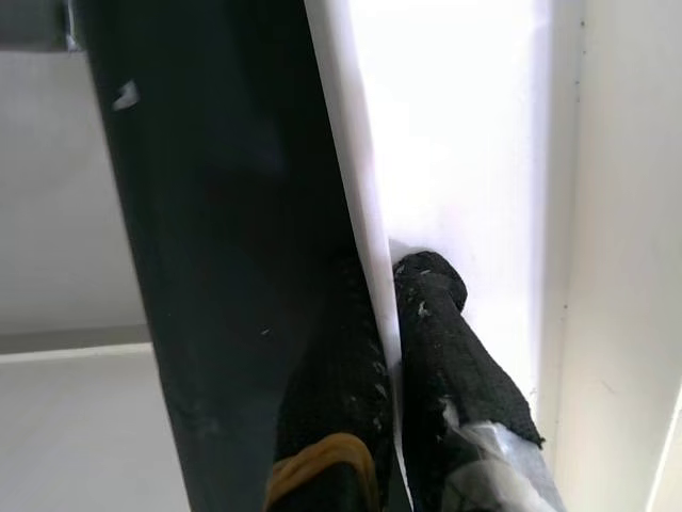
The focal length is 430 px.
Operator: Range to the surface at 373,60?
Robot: roughly 10.2 cm
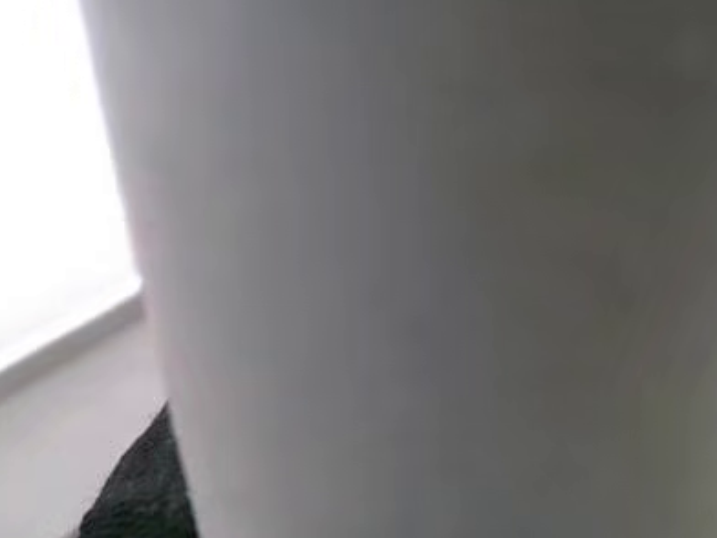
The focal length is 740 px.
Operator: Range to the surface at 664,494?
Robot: roughly 5.4 cm
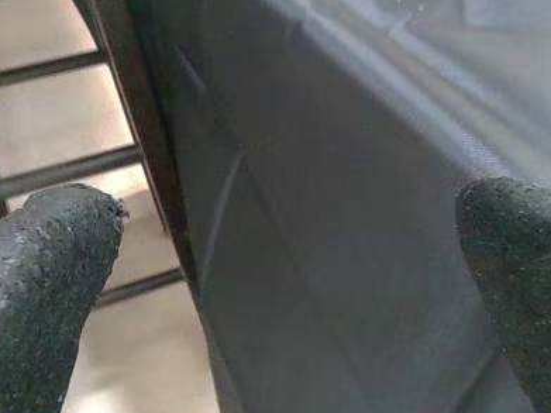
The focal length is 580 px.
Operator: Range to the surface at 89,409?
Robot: roughly 83.0 cm
